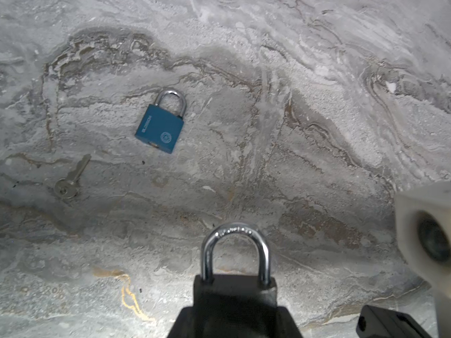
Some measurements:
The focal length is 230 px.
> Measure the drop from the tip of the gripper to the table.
Roughly 14.6 cm.
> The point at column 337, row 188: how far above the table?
Roughly 0.0 cm.
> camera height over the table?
Roughly 24.2 cm.
